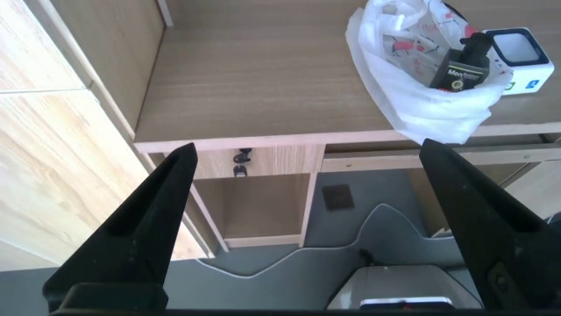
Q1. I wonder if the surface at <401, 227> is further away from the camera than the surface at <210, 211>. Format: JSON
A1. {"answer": true}

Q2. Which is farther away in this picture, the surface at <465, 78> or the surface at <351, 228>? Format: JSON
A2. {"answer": "surface at <351, 228>"}

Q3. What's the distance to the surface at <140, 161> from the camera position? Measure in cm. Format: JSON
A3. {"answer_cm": 47.8}

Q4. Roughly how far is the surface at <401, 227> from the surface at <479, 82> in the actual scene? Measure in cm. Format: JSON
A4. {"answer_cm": 80.1}

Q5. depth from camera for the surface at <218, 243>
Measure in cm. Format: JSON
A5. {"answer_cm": 102.9}

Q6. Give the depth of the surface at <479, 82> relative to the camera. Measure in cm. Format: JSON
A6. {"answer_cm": 42.5}

